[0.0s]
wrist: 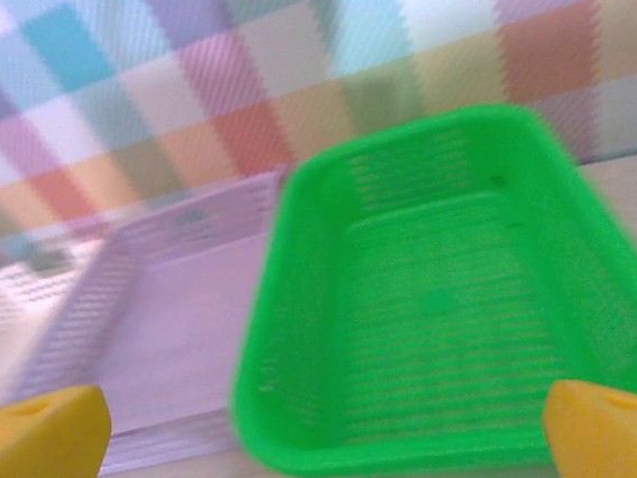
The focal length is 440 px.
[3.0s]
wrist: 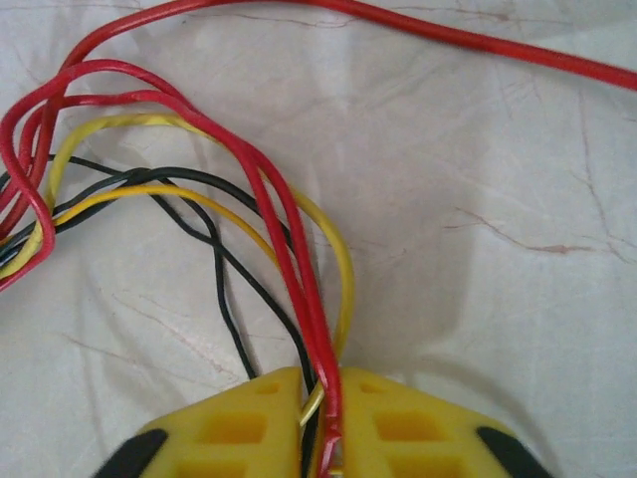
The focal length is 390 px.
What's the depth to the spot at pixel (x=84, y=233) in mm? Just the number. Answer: 115
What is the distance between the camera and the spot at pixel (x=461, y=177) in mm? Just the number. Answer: 90
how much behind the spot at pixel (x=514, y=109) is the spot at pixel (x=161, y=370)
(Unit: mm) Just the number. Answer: 23
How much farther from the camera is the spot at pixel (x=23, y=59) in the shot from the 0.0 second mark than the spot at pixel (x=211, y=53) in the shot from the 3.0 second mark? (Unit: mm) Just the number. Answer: 444
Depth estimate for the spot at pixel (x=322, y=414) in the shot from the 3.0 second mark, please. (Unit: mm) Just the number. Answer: 91
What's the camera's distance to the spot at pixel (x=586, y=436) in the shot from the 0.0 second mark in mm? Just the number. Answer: 80
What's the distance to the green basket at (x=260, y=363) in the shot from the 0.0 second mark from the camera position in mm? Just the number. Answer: 309
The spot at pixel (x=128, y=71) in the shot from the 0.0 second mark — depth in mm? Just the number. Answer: 537
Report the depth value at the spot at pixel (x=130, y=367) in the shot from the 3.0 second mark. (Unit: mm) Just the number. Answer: 113
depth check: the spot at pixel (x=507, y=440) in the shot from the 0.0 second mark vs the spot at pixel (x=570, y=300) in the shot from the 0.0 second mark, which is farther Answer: spot at pixel (x=570, y=300) in the shot from the 0.0 second mark
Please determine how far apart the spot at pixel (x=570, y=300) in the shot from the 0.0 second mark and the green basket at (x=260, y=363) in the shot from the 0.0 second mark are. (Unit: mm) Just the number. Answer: 242
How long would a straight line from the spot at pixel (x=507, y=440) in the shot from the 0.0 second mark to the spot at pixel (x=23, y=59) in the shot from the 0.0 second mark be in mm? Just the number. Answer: 661
